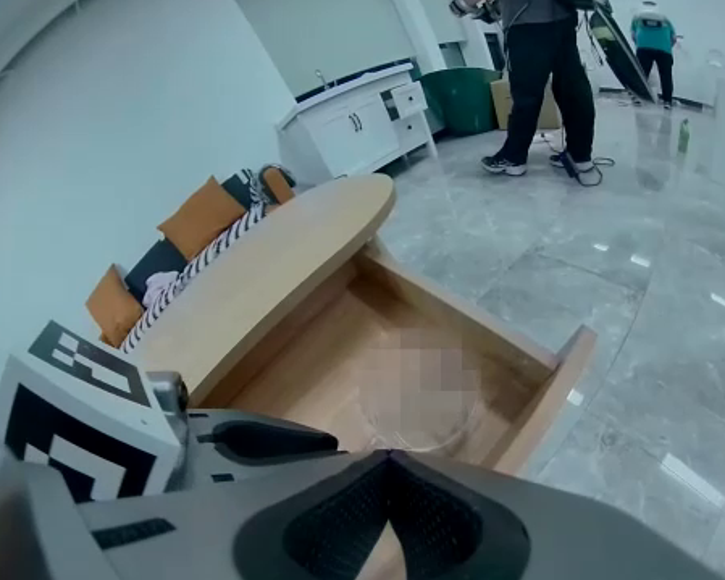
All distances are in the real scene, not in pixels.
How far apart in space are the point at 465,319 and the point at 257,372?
0.294 meters

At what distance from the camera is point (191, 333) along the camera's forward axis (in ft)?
1.053

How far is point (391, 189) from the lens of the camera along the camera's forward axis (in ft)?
1.088

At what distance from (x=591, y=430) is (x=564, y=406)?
0.252 feet

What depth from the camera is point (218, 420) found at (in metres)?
0.139

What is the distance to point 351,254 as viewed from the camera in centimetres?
27.0

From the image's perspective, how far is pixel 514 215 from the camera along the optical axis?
913mm

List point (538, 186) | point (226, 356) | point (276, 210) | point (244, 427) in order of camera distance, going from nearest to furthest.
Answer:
1. point (244, 427)
2. point (226, 356)
3. point (276, 210)
4. point (538, 186)

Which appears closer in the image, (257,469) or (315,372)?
(257,469)

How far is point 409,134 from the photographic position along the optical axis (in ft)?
5.966

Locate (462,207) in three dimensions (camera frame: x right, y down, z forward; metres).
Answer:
(0.483, -0.421, 1.140)

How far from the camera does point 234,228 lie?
1.396 metres

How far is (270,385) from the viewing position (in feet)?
1.032

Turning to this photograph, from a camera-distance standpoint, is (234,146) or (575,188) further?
(234,146)

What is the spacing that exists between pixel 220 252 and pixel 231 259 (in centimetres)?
96.5

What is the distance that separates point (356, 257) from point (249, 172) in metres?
1.835

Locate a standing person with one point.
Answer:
(538, 12)

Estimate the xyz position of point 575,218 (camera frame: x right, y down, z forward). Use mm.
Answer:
(802, -311, 737)
